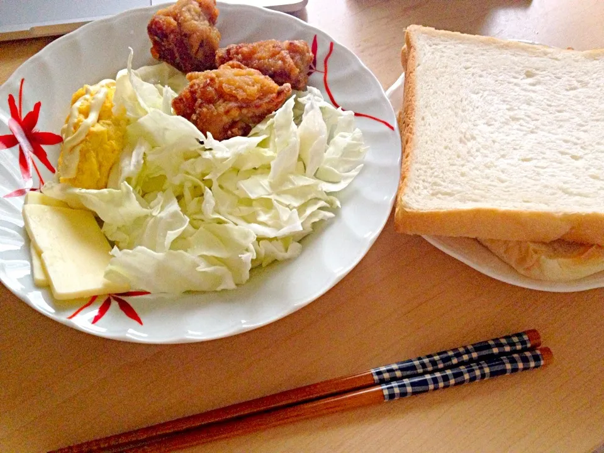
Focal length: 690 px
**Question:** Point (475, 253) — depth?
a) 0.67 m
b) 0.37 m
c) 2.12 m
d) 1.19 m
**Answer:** b

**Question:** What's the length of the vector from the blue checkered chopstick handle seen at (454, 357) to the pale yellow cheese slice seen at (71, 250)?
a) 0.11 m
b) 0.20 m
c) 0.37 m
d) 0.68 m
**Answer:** b

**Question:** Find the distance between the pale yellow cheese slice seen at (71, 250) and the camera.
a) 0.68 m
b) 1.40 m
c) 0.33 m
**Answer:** c

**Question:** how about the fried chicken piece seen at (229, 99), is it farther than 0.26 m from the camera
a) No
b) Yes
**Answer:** b

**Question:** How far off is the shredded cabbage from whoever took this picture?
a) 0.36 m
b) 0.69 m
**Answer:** a

